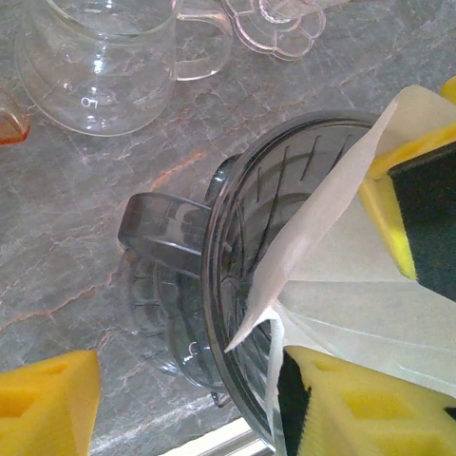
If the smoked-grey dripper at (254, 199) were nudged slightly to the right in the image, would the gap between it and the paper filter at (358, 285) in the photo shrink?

yes

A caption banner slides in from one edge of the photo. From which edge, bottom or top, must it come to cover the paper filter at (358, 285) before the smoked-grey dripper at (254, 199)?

bottom

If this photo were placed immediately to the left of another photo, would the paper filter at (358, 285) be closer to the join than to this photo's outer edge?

yes

